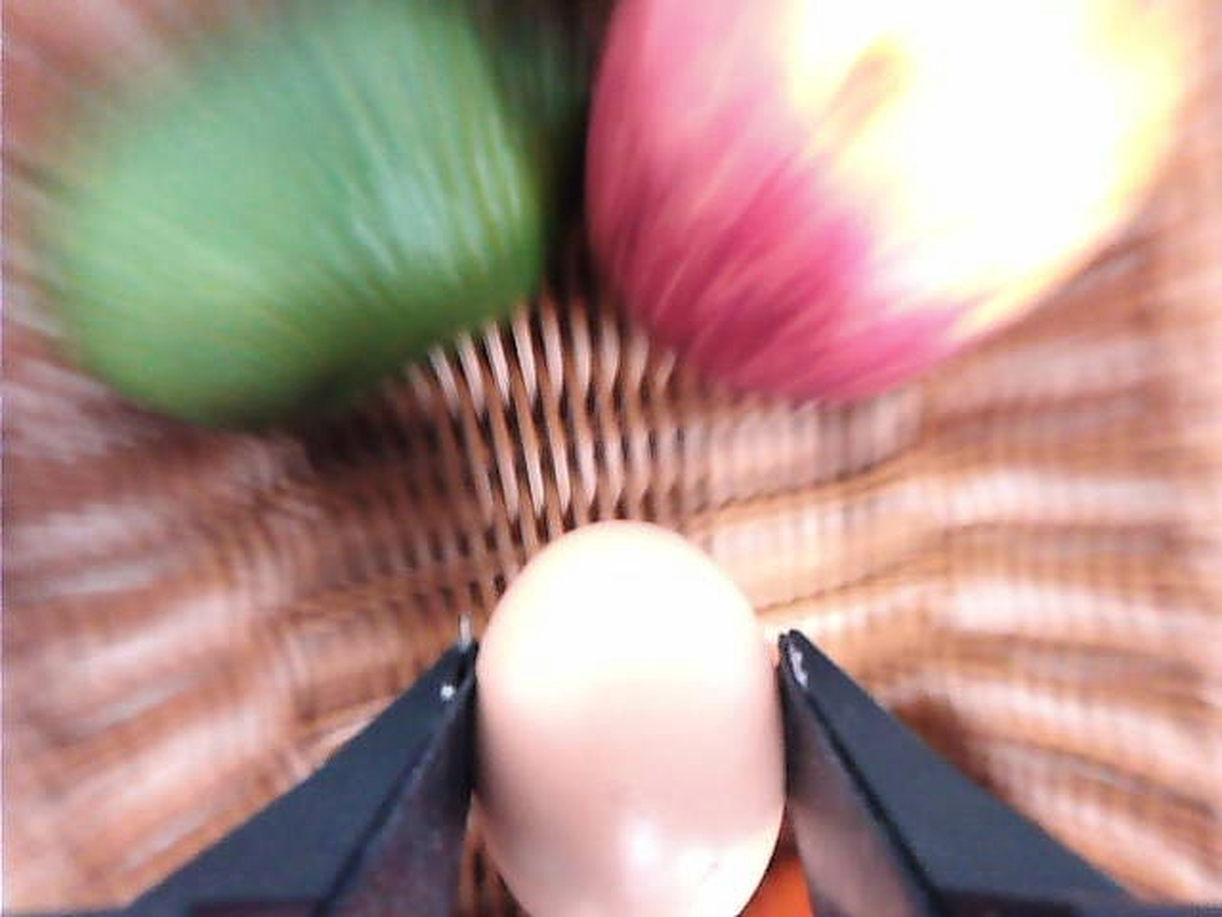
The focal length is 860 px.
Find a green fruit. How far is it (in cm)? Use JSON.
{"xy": [333, 199], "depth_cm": 11.7}
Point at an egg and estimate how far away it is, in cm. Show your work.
Pixel: (631, 746)
Opposite edges: (476, 719), (779, 719)
Size in the image = 779 - 476 = 303 px
Physical size ≈ 3.7 cm
Distance from the camera = focal length * physical size / size in the image = 860 * 3.7 / 303 = 10.5 cm
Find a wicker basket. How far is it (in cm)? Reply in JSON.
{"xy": [995, 533], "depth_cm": 16.7}
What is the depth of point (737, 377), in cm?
12.8
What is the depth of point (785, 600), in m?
0.182
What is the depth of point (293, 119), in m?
0.114
